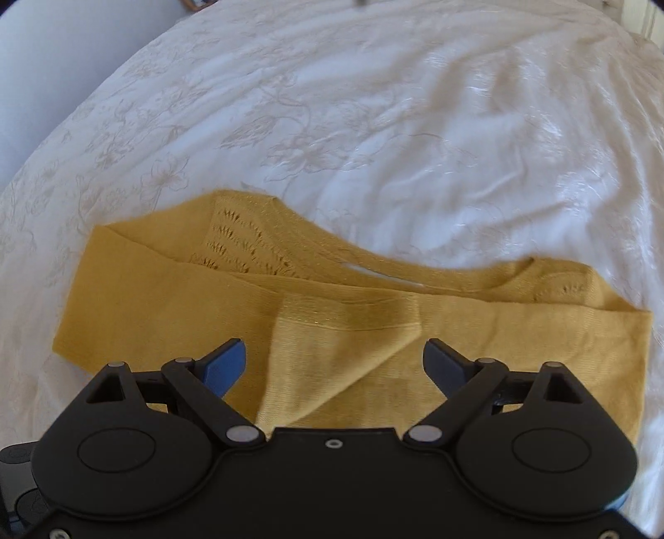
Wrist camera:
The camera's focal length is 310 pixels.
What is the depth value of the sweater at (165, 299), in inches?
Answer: 8.2in.
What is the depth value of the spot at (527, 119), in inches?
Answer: 9.8in.
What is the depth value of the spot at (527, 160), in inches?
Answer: 8.9in.
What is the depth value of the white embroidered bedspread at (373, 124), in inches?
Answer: 10.6in.
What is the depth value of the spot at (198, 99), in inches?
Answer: 13.3in.
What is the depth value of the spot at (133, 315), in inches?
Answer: 8.1in.
